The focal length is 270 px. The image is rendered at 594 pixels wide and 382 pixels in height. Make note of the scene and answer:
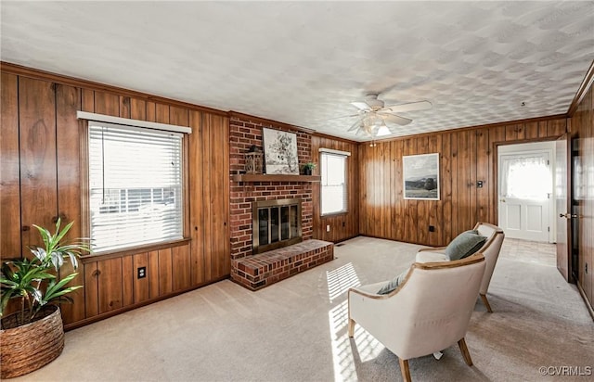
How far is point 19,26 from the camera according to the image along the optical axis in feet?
5.46

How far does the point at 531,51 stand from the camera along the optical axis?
80.5 inches

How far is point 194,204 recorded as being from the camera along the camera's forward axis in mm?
3363

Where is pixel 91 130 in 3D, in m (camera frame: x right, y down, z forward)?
(-1.99, -0.59, 2.60)

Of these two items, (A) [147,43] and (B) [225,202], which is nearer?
(A) [147,43]

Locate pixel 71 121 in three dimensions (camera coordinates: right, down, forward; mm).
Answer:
(-2091, -640, 2479)

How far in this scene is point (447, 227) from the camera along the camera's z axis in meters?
5.21

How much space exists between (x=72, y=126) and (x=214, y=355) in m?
2.40

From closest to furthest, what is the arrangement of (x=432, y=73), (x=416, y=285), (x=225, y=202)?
(x=416, y=285)
(x=432, y=73)
(x=225, y=202)

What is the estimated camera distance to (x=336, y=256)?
4.76 meters

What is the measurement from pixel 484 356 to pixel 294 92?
113 inches

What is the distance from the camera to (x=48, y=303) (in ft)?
7.48

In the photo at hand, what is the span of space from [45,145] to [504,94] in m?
4.67

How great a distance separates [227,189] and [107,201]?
1.41m

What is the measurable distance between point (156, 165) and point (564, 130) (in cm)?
580

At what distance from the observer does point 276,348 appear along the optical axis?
2.16 m

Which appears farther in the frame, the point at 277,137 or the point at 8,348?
the point at 277,137

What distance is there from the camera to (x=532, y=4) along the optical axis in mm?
1494

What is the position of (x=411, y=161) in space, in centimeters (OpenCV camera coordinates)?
(239, -61, 560)

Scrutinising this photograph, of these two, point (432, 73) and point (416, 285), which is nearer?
point (416, 285)

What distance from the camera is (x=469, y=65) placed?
7.48 feet

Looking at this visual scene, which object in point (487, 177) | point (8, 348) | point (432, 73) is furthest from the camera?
point (487, 177)

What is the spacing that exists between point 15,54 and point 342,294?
3.68 metres
